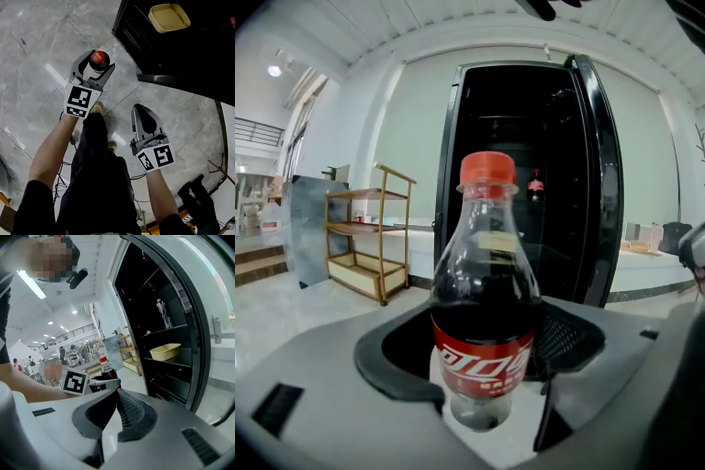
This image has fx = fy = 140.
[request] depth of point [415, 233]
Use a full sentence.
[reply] The range from the camera to point [415, 233] is 1091mm.
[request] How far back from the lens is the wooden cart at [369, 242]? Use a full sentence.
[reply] The wooden cart at [369, 242] is at a depth of 1091mm.
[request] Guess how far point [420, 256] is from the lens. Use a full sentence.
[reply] From the viewpoint of this photo, point [420, 256] is 972mm away.
